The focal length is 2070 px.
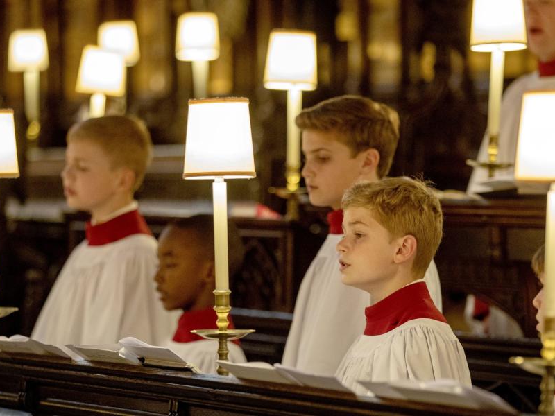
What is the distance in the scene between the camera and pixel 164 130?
63.2ft

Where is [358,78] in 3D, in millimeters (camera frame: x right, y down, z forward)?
(651, -1048, 16665)

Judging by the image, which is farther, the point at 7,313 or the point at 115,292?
the point at 115,292

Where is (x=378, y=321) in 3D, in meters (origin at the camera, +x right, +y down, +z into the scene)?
(0.30, 0.34, 6.23)

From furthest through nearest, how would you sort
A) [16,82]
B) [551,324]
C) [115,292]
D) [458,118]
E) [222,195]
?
1. [16,82]
2. [458,118]
3. [115,292]
4. [222,195]
5. [551,324]

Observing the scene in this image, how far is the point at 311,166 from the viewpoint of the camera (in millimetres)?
7919

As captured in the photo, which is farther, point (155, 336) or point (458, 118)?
point (458, 118)

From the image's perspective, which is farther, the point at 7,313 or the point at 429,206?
the point at 7,313

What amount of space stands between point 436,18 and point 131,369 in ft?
26.2

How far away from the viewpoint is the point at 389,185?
6358mm

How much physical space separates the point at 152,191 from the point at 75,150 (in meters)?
9.52

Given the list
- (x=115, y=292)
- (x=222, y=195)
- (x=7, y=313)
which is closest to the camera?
(x=222, y=195)

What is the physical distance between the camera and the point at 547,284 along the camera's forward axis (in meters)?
4.78

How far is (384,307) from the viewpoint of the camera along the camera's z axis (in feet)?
20.4

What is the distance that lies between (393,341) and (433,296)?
1134 mm

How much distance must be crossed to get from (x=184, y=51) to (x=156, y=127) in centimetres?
559

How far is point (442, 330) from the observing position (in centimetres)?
603

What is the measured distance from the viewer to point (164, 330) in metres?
9.52

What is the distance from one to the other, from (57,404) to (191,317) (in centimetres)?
144

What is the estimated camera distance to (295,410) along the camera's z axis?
5.36m

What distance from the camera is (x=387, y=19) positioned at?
16.9 metres

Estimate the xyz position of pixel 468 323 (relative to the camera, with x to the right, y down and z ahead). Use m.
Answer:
(1.16, 0.70, 12.60)

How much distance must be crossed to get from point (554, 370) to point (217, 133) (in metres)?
1.95
